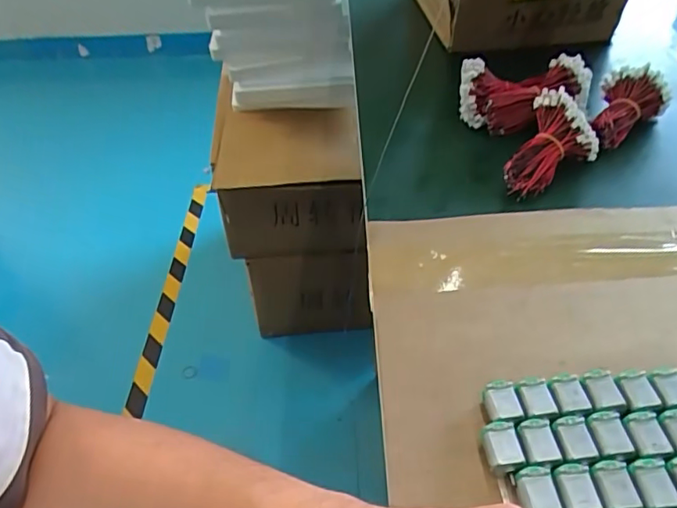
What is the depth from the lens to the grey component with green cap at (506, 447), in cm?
31.0
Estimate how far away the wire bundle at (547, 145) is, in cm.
50.3
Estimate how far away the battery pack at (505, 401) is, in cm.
33.1
